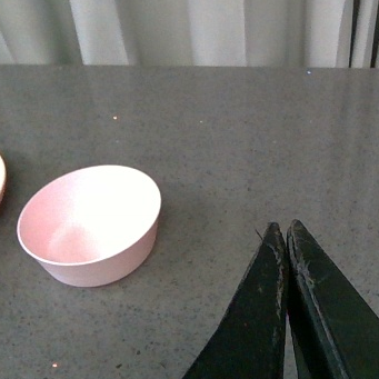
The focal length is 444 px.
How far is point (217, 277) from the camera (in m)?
0.38
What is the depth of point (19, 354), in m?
0.32
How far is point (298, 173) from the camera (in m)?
0.50
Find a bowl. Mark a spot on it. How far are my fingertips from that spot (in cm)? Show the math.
Where the fingertips would meet: pixel (284, 233), depth: about 10.0 cm
Bowl: pixel (91, 225), depth: about 42.5 cm
Forward = object depth - fingertip depth = 42.5 - 10.0 = 32.5 cm
Right of the fingertips: about -16.0 cm
Down from the fingertips: about 6.5 cm
Distance = sqrt(forward^2 + right^2 + down^2) = sqrt(32.5^2 + (-16.0)^2 + 6.5^2) = 36.8 cm
